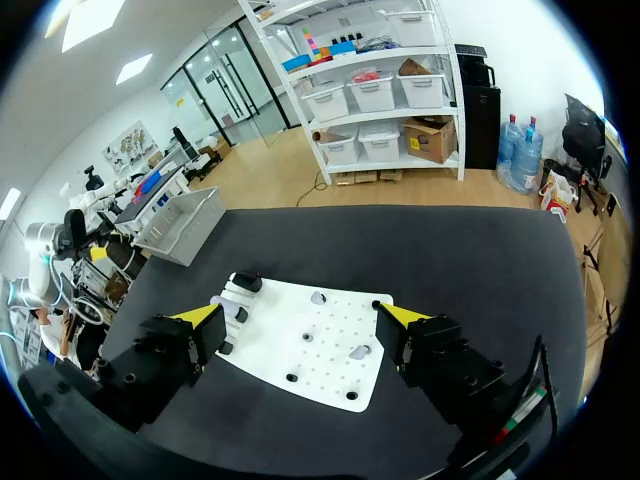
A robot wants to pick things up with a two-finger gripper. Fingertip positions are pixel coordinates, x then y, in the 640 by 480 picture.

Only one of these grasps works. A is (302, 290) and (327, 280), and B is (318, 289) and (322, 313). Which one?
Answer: B

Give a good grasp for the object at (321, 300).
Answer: [[316, 318], [323, 284]]

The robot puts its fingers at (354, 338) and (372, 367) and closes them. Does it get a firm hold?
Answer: Yes

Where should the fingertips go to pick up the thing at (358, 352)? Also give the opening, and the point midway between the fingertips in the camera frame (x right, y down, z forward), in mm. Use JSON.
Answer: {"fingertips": [[353, 342], [369, 365]], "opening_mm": 37, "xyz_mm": [64, 144, 217]}

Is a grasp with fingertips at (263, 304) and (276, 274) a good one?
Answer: No

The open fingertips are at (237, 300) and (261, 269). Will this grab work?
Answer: Yes

